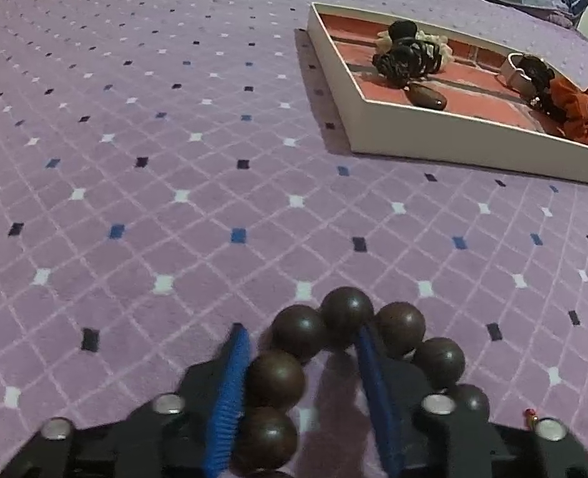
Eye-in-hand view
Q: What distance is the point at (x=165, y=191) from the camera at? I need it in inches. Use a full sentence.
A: The point at (x=165, y=191) lies at roughly 6.9in from the camera.
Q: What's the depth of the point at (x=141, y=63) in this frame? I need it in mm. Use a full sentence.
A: Measured from the camera, the point at (x=141, y=63) is 285mm away.
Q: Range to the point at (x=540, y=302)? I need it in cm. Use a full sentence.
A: From where the picture was taken, the point at (x=540, y=302) is about 15.6cm away.
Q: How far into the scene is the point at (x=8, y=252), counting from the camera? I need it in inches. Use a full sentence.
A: In this image, the depth of the point at (x=8, y=252) is roughly 5.3in.
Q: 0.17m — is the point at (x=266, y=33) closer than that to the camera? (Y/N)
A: N.
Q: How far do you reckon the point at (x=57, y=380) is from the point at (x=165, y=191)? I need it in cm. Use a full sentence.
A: The estimated distance from the point at (x=165, y=191) to the point at (x=57, y=380) is 10.0cm.
